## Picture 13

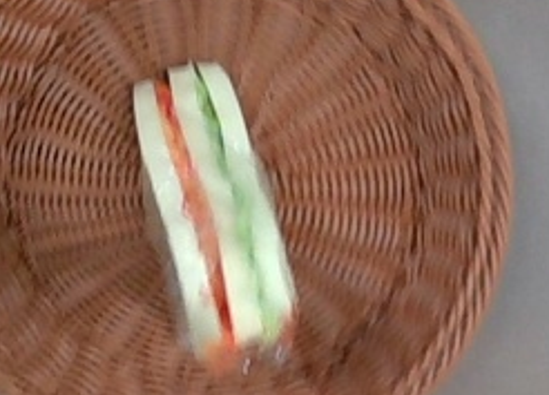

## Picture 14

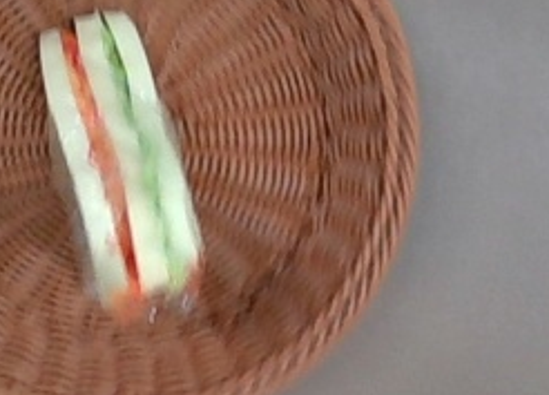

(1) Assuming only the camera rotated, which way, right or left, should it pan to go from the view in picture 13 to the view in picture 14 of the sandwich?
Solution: Right.
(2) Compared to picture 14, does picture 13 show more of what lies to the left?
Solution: Yes.
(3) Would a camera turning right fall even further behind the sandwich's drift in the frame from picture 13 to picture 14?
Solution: Yes.
